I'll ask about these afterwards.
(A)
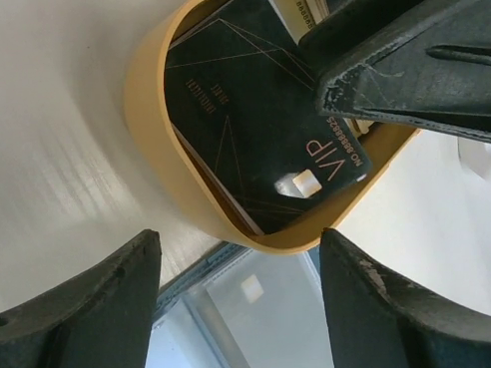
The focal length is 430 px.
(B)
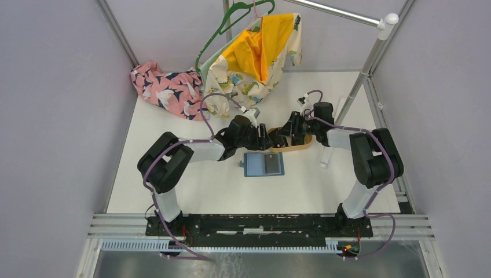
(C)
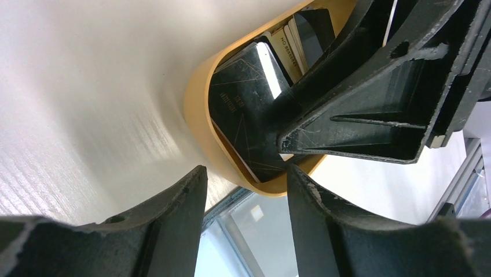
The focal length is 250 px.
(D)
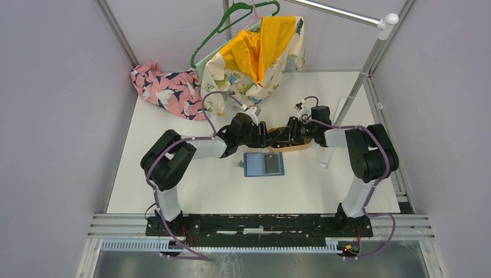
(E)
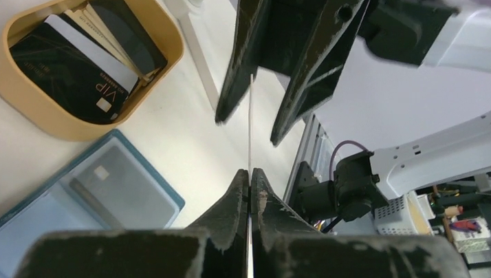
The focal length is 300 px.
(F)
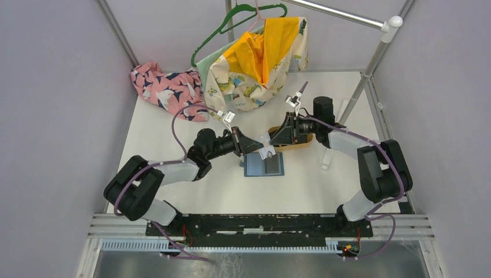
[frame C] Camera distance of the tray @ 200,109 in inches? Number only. 5.3
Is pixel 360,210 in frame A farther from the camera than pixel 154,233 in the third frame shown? yes
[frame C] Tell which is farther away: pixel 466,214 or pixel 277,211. pixel 466,214
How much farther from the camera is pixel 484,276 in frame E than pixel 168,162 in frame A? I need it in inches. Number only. 119.2
